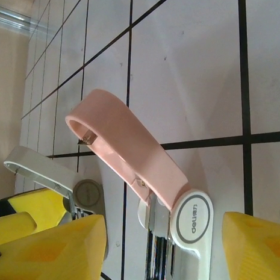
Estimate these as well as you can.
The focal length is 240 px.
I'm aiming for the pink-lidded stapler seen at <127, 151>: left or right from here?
left
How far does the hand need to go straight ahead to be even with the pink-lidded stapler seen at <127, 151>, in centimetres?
0.9
